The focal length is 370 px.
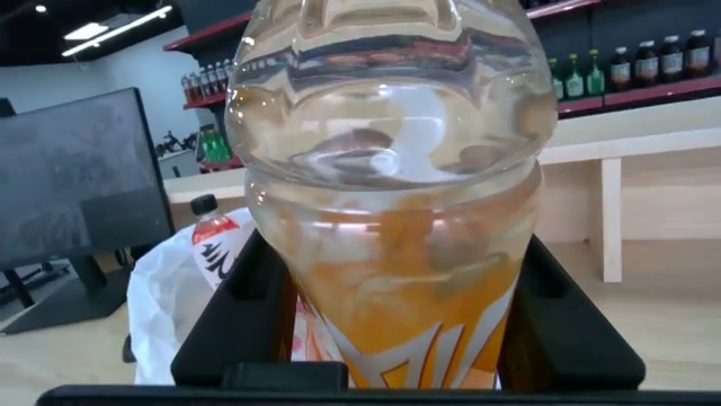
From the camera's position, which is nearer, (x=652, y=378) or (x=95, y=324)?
(x=652, y=378)

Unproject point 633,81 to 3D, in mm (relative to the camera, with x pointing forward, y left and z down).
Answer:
(1366, -1032, -455)

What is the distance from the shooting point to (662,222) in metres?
0.440

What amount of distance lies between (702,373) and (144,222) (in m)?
0.722

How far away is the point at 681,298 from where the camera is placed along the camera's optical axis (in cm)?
36.2

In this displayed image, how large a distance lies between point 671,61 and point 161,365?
5.649 ft

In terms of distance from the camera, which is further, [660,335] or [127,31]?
[127,31]

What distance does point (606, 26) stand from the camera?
1.458m

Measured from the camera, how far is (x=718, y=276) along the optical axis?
37.4 cm

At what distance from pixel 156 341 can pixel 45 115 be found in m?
0.477

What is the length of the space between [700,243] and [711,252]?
0.020 metres

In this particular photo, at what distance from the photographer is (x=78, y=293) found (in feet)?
2.342

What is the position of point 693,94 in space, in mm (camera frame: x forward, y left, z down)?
(1311, -1204, -391)

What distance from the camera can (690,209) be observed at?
42.3 cm

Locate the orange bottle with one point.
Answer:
[394,214]

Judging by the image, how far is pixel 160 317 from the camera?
415 millimetres

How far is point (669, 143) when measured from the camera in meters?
0.345

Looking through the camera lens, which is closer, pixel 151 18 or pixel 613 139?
pixel 613 139
